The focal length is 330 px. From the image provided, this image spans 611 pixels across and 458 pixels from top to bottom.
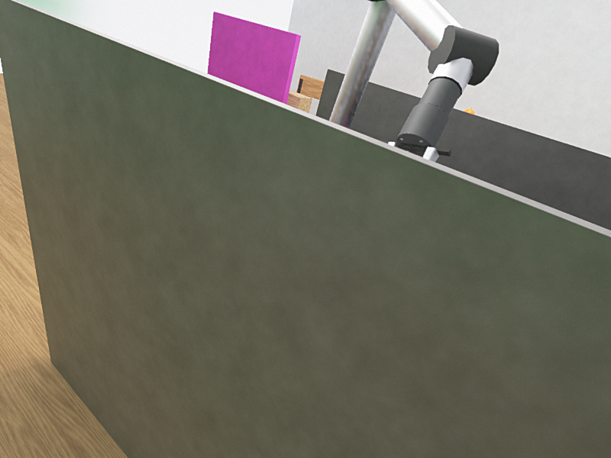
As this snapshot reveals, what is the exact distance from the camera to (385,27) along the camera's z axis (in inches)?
27.11

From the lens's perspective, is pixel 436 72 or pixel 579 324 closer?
pixel 579 324

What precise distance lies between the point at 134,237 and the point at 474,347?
51.5cm

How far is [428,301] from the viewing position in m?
0.30

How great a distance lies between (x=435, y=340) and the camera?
0.30 m

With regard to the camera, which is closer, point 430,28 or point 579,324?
point 579,324

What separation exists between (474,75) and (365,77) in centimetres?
26.8

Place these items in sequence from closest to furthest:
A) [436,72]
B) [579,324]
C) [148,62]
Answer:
[579,324]
[148,62]
[436,72]

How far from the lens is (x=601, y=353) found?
9.26 inches

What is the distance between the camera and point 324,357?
387 mm

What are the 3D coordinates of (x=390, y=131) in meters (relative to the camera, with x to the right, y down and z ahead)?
(0.383, -0.438, 1.492)

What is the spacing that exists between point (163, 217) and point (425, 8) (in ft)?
1.86

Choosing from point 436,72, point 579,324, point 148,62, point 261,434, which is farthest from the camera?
point 436,72

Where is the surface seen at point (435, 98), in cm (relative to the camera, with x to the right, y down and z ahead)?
(20.6, -20.7, 52.5)

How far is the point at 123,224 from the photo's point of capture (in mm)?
561

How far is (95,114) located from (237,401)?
19.60 inches

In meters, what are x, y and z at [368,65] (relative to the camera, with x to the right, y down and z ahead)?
(0.141, -0.366, 0.741)

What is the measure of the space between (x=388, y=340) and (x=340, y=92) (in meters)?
0.65

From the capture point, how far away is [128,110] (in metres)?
0.46

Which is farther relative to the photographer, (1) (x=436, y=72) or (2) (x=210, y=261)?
(1) (x=436, y=72)

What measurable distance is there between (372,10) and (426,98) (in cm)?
27.9

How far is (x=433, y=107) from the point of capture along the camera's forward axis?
1.696 ft

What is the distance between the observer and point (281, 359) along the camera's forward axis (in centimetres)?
43.1
